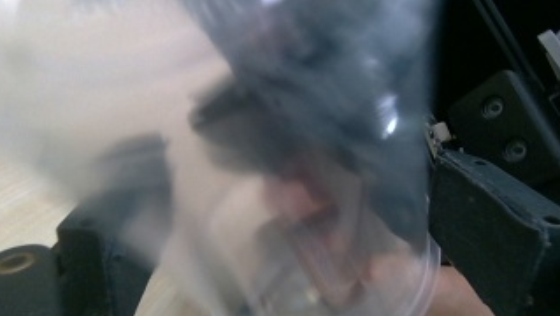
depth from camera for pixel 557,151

about 5.2 in

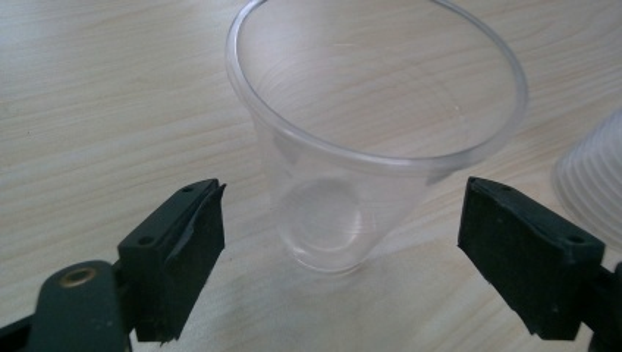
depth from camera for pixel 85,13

about 8.8 in

